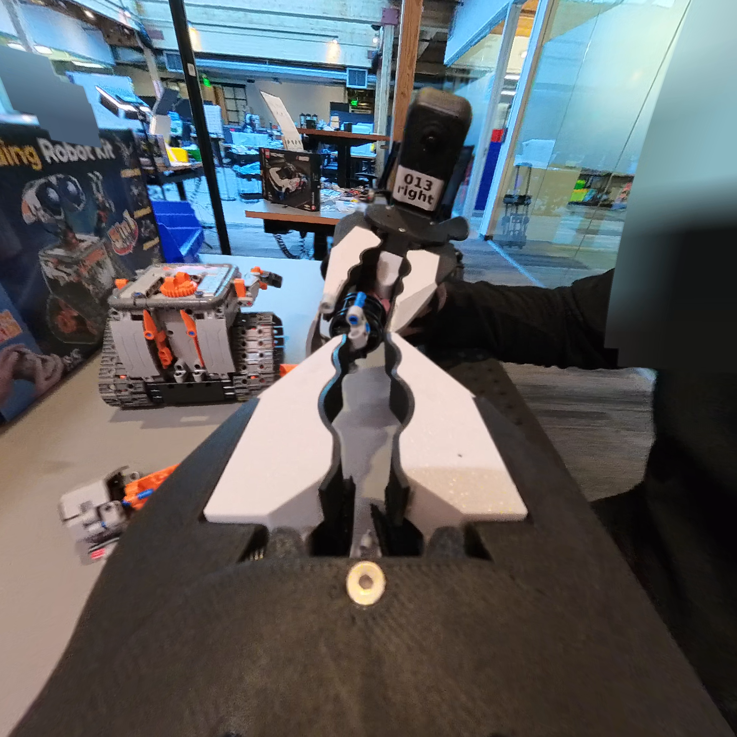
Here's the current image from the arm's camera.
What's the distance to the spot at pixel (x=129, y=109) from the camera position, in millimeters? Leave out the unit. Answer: 2259
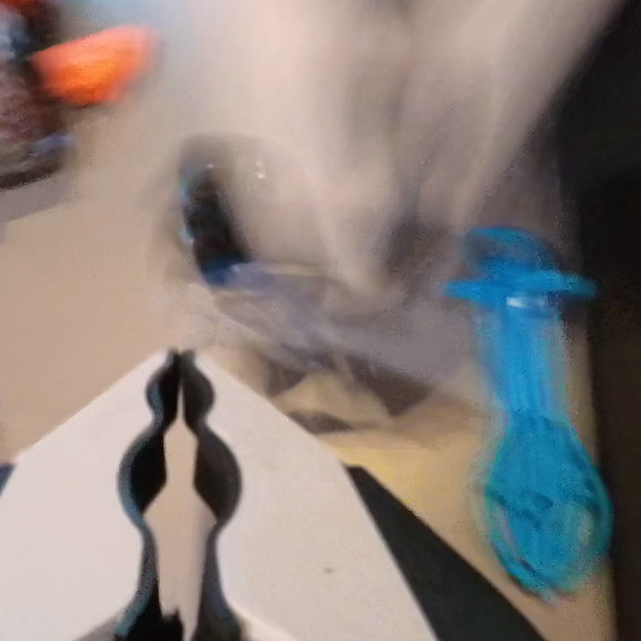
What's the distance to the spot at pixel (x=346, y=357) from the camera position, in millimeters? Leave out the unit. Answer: 179
